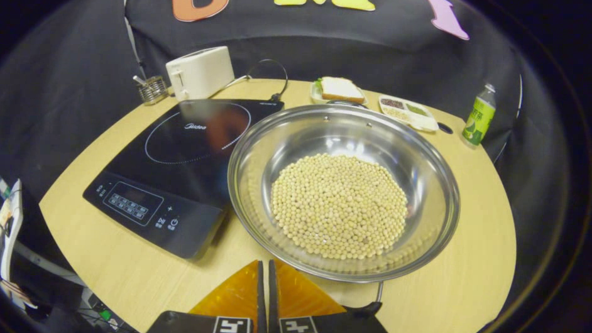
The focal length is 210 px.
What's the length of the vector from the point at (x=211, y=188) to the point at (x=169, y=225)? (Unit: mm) approx. 71 millimeters
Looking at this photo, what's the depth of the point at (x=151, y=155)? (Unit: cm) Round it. approx. 26 centimeters
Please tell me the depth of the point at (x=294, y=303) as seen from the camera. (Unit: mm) approx. 81 millimeters
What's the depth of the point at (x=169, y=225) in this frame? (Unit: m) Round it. approx. 0.18 meters
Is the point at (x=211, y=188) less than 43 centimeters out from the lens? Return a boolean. true
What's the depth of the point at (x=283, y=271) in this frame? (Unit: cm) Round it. approx. 12 centimeters
